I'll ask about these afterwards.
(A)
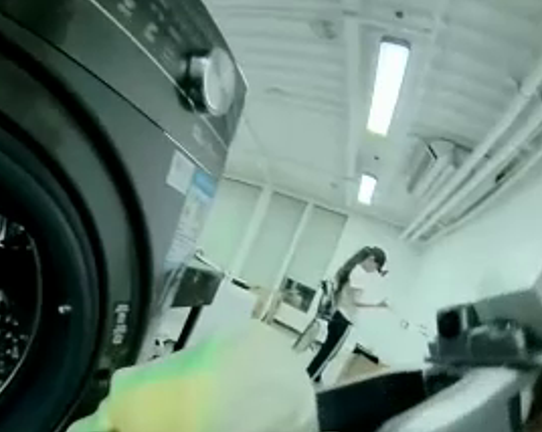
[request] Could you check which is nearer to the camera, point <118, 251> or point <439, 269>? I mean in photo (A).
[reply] point <118, 251>
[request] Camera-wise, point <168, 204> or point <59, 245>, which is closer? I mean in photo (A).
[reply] point <59, 245>
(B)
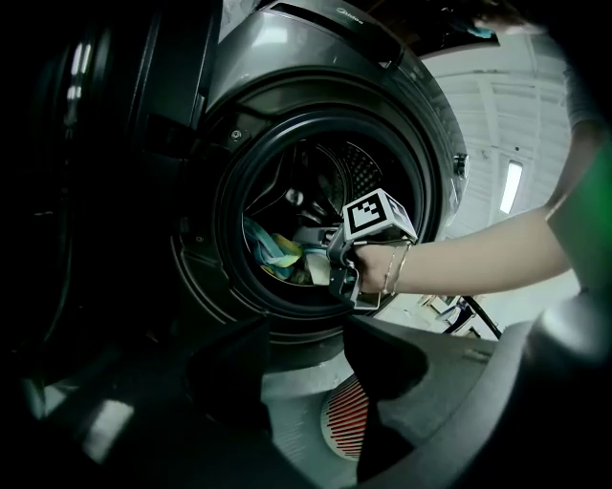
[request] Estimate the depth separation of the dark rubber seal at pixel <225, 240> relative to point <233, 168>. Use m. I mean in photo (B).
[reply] 0.034 metres
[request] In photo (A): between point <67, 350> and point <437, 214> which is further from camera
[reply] point <437, 214>
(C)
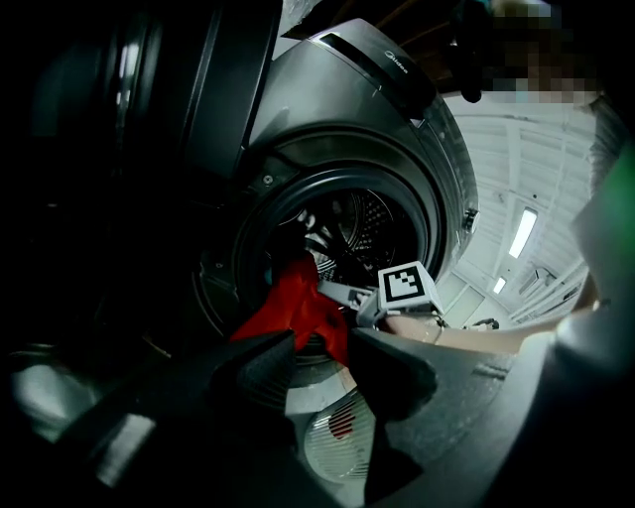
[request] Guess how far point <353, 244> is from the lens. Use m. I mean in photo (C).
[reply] 0.695 metres
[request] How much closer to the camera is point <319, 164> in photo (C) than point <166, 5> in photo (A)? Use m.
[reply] 0.053 metres
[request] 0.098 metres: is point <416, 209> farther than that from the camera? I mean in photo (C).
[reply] yes
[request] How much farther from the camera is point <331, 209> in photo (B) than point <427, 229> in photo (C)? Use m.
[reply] 0.396 metres
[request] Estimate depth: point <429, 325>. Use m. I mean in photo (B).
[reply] 2.187 metres
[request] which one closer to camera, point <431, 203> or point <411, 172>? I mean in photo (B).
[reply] point <411, 172>
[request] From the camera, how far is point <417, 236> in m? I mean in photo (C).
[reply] 0.252 metres
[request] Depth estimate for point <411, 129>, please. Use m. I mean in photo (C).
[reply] 0.151 metres
